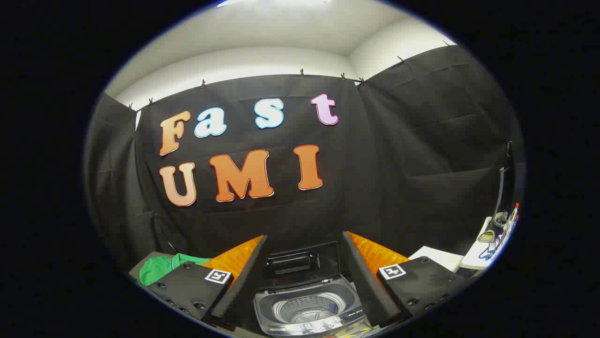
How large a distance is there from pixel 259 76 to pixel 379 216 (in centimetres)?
170.8

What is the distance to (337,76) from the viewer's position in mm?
1395

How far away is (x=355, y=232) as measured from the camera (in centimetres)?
102.6

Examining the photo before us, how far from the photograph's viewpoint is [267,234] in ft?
2.90

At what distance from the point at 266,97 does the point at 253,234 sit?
1116 mm

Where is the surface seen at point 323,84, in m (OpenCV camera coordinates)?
(0.182, -0.923, 1.183)

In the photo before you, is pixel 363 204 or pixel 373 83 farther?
pixel 373 83

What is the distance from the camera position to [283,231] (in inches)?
35.83

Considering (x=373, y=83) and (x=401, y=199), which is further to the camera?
(x=373, y=83)

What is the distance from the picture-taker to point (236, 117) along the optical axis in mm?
890

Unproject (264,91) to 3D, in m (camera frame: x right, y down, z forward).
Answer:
(-0.305, -0.699, 0.982)

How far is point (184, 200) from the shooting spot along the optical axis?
736mm

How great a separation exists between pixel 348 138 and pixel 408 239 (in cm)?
110.6

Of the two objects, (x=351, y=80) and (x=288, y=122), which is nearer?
(x=288, y=122)

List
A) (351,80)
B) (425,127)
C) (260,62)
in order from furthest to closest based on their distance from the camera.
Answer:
1. (351,80)
2. (260,62)
3. (425,127)

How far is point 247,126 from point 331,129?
0.62 m

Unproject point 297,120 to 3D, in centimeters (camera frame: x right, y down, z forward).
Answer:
(-4.5, -41.1, 102.7)

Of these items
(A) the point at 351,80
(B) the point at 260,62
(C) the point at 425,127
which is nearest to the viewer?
(C) the point at 425,127

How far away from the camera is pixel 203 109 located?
81.2cm

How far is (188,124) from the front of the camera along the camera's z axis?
2.520ft

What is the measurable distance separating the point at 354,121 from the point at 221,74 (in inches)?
53.27

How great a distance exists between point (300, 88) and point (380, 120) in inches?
30.74

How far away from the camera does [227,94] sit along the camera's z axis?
0.88 metres
